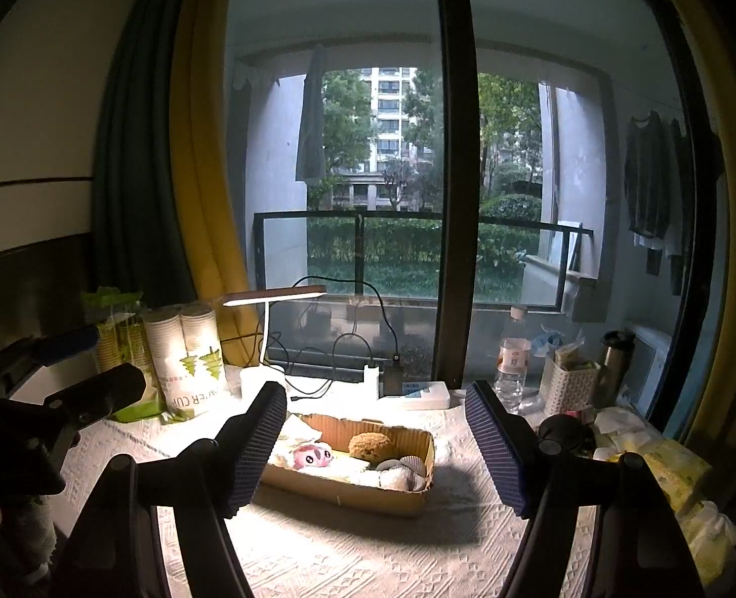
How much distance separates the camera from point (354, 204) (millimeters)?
Maybe 700 millimeters.
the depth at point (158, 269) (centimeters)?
60.5 centimeters, roughly.
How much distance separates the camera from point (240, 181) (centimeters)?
69.1 centimeters from the camera.
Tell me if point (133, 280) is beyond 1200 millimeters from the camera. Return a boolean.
false
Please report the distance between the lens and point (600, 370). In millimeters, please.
It's 497 millimeters away.
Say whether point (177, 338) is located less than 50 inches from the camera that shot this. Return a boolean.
true
